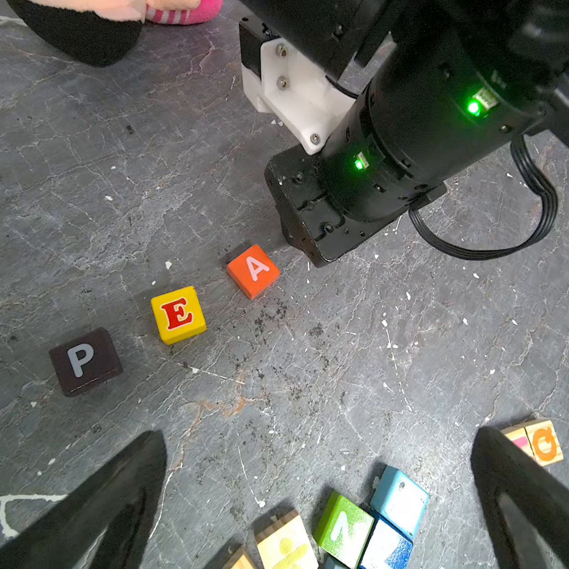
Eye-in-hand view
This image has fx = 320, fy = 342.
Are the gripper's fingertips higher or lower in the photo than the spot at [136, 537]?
higher
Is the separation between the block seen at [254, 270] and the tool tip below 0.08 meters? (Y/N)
N
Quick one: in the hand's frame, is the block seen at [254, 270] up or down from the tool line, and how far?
0.022 meters down
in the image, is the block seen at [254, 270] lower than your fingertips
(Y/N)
N
